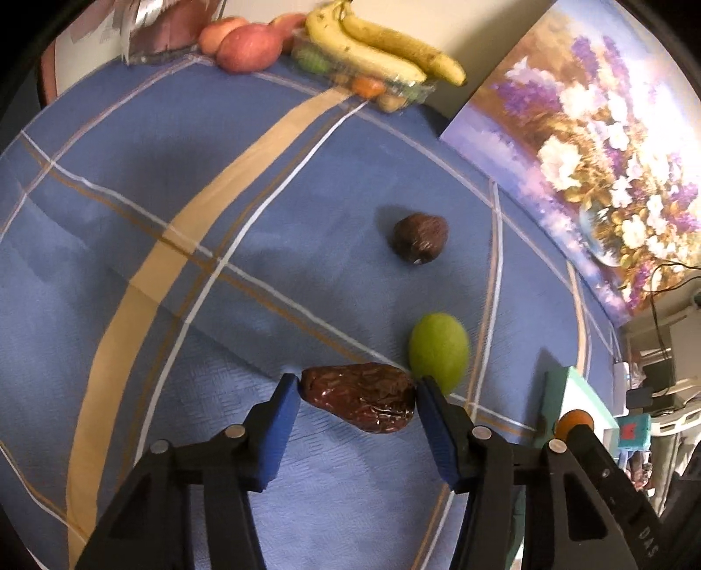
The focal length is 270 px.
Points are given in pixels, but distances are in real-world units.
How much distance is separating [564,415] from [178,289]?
0.242 metres

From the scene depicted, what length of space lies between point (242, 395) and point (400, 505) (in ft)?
0.384

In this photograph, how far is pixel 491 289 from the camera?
0.718 feet

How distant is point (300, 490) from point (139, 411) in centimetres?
9.5

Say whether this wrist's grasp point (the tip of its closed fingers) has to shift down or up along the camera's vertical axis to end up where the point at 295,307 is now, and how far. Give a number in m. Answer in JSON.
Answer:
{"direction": "up", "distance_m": 0.035}

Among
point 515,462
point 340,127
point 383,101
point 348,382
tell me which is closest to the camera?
point 515,462

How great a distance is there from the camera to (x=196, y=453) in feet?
0.206

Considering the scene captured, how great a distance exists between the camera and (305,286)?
0.154 metres

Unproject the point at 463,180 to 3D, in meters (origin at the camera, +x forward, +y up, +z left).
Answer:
(0.260, 0.143, -0.122)

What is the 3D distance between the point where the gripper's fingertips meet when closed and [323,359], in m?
0.024

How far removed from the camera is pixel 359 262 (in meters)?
0.173

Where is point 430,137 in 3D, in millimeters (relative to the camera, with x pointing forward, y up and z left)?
(270, 207, -92)

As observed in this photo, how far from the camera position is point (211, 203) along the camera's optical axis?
144 mm

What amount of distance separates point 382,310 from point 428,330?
0.034 meters

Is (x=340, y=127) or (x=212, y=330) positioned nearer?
(x=212, y=330)

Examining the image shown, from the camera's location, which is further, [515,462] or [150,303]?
[150,303]

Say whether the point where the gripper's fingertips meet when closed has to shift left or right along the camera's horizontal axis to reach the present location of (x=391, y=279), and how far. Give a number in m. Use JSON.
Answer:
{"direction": "right", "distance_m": 0.025}

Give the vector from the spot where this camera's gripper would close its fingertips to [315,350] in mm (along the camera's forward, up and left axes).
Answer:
(15, 12, 21)

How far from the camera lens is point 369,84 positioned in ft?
0.759

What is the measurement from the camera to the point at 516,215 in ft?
0.953

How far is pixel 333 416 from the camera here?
13.8 cm

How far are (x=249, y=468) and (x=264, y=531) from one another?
0.088 m

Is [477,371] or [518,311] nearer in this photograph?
[477,371]

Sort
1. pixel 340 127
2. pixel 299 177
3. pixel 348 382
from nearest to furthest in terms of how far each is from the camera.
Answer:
pixel 348 382
pixel 299 177
pixel 340 127

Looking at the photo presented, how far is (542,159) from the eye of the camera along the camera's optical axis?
0.810ft

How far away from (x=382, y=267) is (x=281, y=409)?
120mm

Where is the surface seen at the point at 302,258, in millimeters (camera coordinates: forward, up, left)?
(158, 30, 31)
